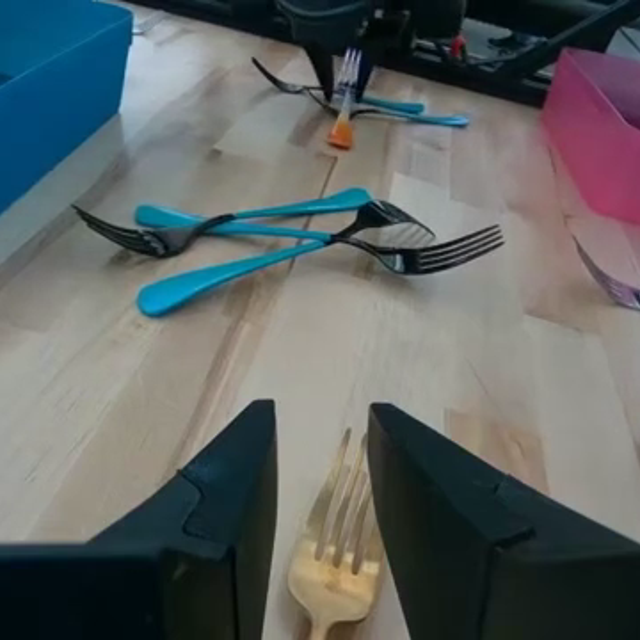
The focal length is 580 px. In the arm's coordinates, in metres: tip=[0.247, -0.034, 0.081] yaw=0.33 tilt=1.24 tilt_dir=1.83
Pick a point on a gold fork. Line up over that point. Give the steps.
Gold fork: pixel (335, 566)
Where the gripper would land: (242, 636)
Error right in the image ≈ 0.029 m
Error up in the image ≈ 0.023 m
Image right, in the arm's axes = (cos(yaw), sin(yaw)) = (cos(0.33), sin(0.33)) = (0.946, 0.324)
Image up, in the arm's axes = (-sin(yaw), cos(yaw)) = (-0.324, 0.946)
Move = error right × image right + error up × image up = 0.029 × (0.946, 0.324) + 0.023 × (-0.324, 0.946) = (0.020, 0.031) m
Target = tip + move = (0.247, -0.034) + (0.020, 0.031) = (0.267, -0.003) m
Distance to move = √(0.020² + 0.031²) = 0.037 m
Lined up to begin with (within 0.02 m)? 0.037 ≥ 0.02, so no
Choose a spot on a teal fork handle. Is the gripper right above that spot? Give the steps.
Teal fork handle: pixel (169, 292)
Where the gripper would land: (242, 636)
Error right in the image ≈ -0.043 m
Error up in the image ≈ 0.150 m
Image right, in the arm's axes = (cos(yaw), sin(yaw)) = (cos(0.33), sin(0.33)) = (0.946, 0.324)
Image up, in the arm's axes = (-sin(yaw), cos(yaw)) = (-0.324, 0.946)
Move = error right × image right + error up × image up = -0.043 × (0.946, 0.324) + 0.150 × (-0.324, 0.946) = (-0.089, 0.128) m
Target = tip + move = (0.247, -0.034) + (-0.089, 0.128) = (0.158, 0.094) m
Distance to move = √((-0.089)² + 0.128²) = 0.156 m
Lined up (within 0.02 m)? 0.156 ≥ 0.02, so no
